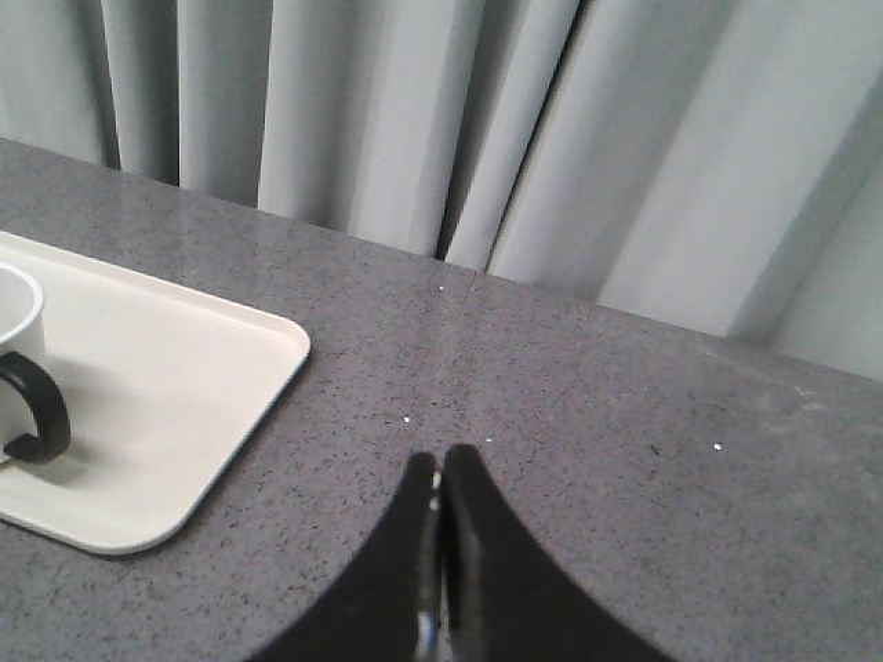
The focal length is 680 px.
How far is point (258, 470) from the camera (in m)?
0.408
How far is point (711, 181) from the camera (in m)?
0.602
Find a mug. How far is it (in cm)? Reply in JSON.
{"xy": [32, 400], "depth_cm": 33.1}
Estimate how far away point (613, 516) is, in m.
0.434
